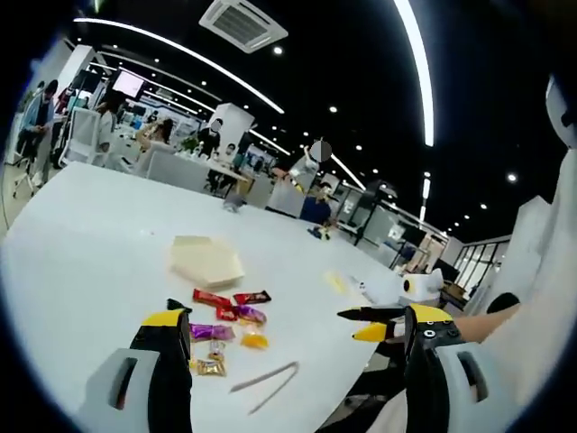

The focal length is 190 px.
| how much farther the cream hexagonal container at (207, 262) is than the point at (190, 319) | 19.7 centimetres |
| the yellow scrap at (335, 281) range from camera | 79.7 centimetres |
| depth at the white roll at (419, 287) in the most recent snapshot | 26.5 centimetres |
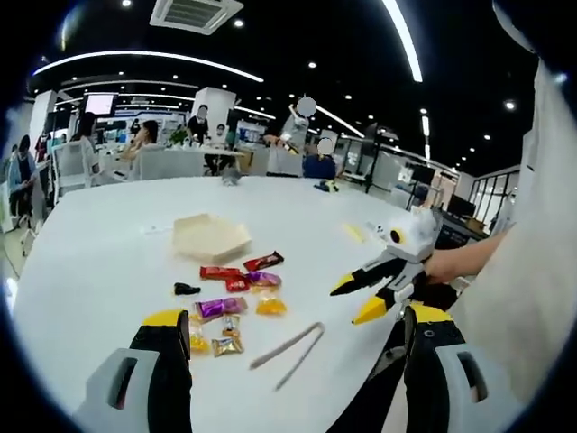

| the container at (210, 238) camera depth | 46.4 centimetres |
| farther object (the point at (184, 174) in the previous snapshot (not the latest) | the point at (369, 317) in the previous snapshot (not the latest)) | The point at (184, 174) in the previous snapshot (not the latest) |
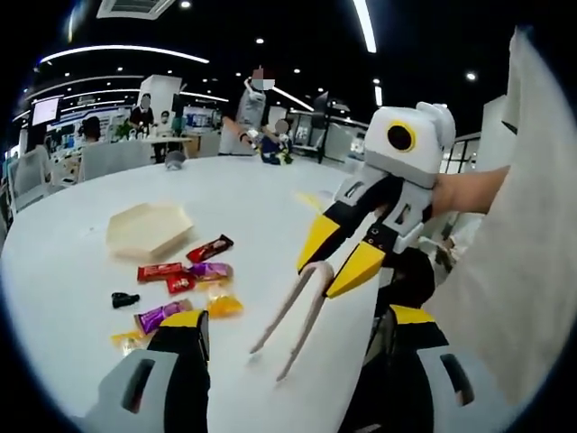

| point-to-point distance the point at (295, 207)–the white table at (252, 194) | 16.4 centimetres |
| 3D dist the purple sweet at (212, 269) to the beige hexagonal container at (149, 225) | 22.5 centimetres |
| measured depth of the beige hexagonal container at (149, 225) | 34.7 centimetres |
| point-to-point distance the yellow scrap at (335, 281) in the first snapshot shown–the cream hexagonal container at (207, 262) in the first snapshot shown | 54.8 centimetres |
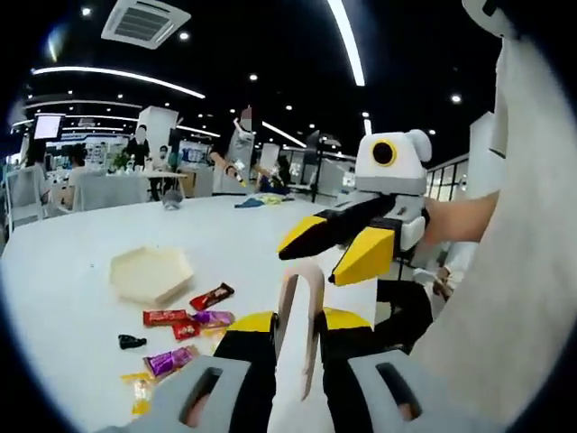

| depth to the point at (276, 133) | 545.4 centimetres |
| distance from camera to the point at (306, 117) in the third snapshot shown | 502.5 centimetres |
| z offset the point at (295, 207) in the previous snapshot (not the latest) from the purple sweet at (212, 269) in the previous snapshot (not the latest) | 35.5 centimetres |
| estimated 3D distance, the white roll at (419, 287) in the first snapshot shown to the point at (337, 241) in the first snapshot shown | 154.0 centimetres |
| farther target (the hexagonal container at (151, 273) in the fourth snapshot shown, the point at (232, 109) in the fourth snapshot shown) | The point at (232, 109) in the fourth snapshot shown |
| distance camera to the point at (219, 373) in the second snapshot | 17.5 centimetres |
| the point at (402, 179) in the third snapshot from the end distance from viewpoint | 498.4 centimetres |
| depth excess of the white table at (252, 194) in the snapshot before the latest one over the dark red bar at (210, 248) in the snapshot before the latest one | 33.7 centimetres |
